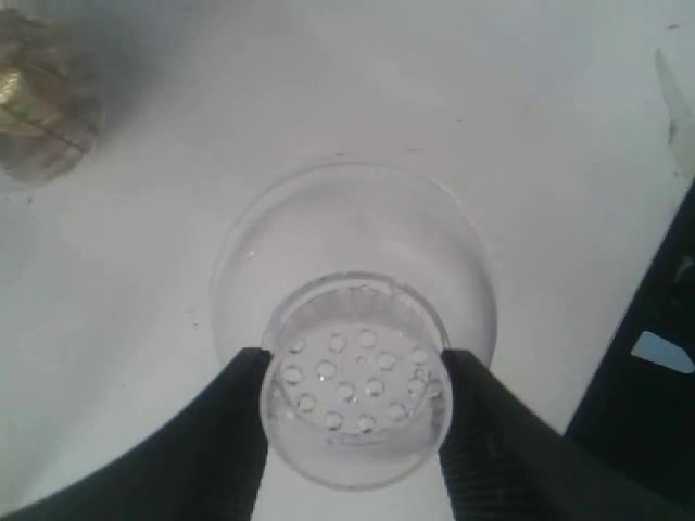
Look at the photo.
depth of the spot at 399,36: 11.0 inches
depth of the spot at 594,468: 2.9 inches
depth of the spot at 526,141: 11.2 inches
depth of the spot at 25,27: 8.0 inches
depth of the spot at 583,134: 11.4 inches
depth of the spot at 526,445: 3.2 inches
